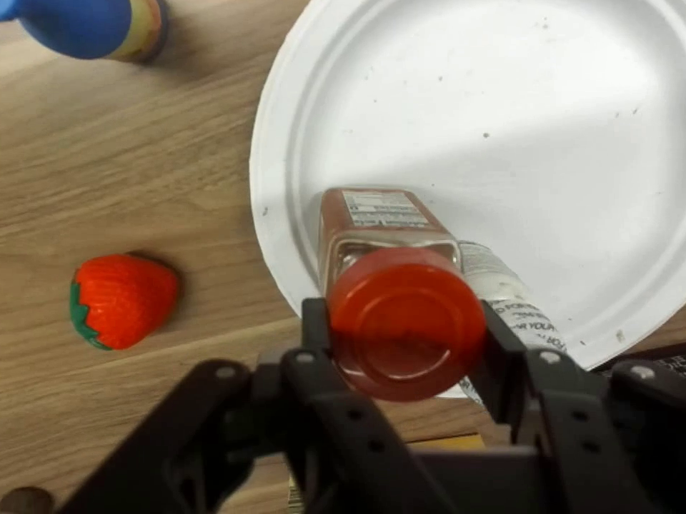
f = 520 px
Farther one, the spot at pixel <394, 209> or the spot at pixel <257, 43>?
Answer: spot at pixel <257, 43>
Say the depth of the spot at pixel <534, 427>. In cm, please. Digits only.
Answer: 10.6
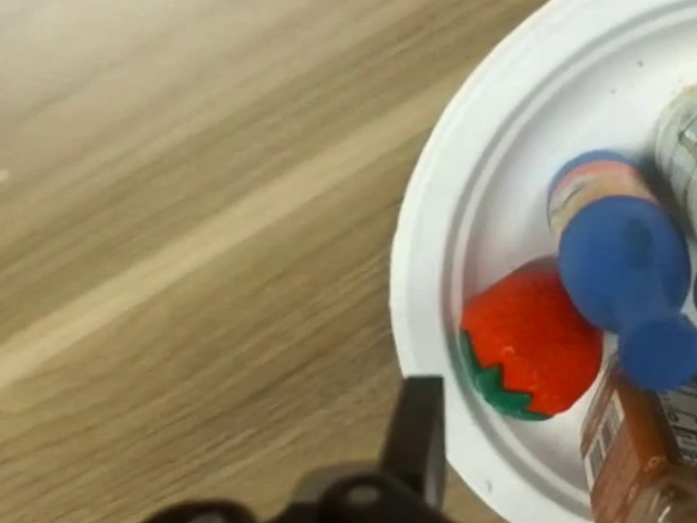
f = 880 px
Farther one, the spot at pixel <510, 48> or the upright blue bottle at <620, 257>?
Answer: spot at pixel <510, 48>
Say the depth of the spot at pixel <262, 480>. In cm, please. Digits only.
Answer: 33.0
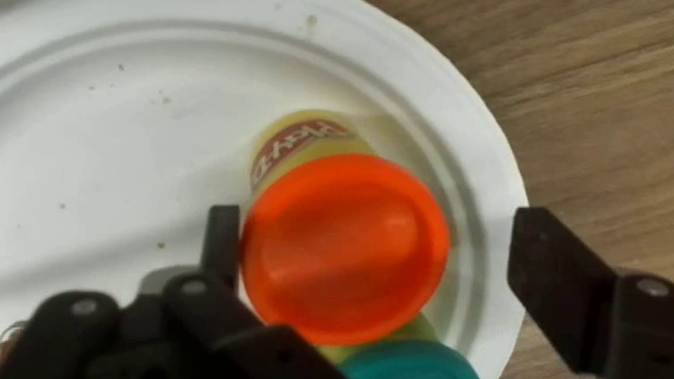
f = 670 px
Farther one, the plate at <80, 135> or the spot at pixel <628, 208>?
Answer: spot at pixel <628, 208>
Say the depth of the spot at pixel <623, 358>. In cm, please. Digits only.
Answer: 10.1
